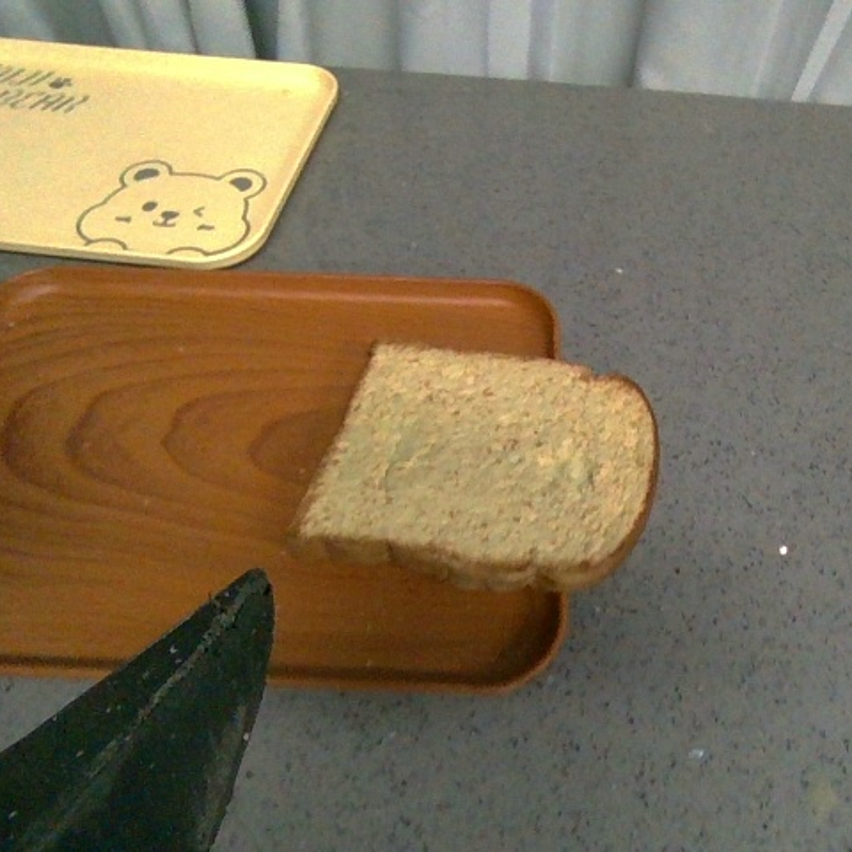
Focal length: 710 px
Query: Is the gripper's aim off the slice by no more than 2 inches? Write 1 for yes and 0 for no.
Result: 0
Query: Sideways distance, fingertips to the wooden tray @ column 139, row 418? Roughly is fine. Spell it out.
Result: seven inches left
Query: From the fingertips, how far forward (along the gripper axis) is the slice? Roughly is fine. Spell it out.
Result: seven inches
